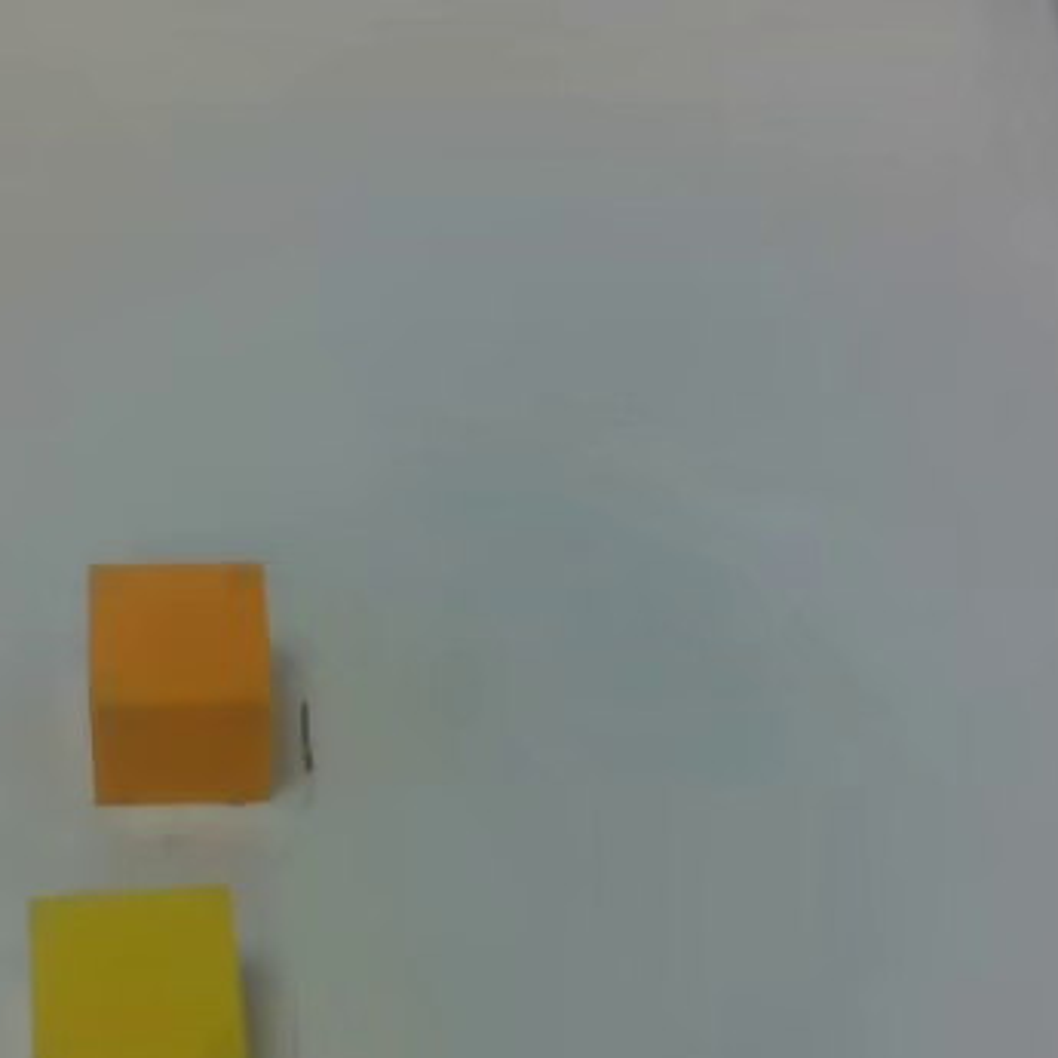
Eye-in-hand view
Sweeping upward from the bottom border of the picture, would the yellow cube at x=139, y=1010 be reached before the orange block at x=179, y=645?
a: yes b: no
a
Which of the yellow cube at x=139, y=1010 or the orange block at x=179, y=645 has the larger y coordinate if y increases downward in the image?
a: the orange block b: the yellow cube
b
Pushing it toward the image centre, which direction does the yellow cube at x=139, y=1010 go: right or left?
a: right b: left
a
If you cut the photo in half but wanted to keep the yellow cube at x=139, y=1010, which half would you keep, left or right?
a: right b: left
b
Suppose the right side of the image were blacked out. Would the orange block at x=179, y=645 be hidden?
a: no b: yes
a
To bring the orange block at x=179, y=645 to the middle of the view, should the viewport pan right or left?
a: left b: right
a
